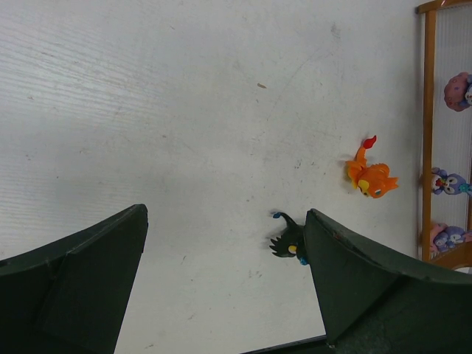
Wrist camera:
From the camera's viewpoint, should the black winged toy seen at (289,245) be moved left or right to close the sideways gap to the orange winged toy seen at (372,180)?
right
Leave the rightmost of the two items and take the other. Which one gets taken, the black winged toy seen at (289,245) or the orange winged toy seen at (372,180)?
the black winged toy
